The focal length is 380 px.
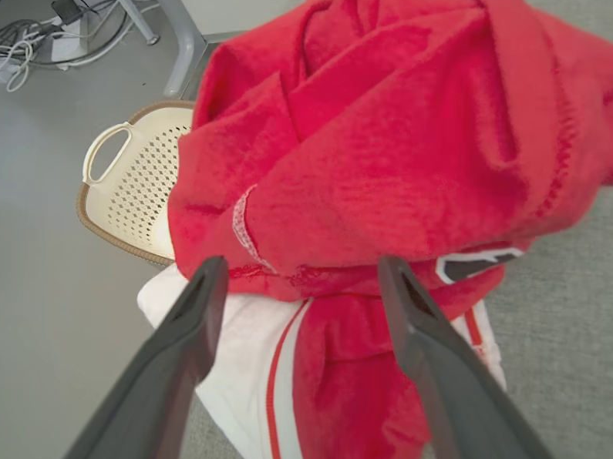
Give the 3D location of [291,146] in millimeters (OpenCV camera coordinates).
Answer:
(-5, -28, 128)

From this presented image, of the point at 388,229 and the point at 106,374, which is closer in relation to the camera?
the point at 388,229

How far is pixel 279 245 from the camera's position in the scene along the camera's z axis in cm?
12.6

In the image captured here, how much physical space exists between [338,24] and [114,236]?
47.4 cm

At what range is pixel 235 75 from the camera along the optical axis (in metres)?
0.151

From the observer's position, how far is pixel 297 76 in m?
0.136

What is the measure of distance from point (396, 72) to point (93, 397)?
67.9 cm

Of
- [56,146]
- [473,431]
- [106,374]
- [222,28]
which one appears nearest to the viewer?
[473,431]

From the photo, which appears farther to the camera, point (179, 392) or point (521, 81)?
point (521, 81)

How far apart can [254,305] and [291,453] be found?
59mm

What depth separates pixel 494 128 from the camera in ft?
0.295

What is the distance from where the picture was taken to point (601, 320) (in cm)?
12.3

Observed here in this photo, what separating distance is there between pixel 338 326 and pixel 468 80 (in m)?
0.085

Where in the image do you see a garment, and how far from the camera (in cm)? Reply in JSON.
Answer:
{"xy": [375, 161], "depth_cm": 10.4}

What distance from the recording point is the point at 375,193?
10.3 cm

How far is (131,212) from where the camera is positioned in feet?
1.942

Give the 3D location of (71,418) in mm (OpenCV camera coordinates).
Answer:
(-374, 301, 589)

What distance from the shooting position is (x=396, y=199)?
0.328 feet
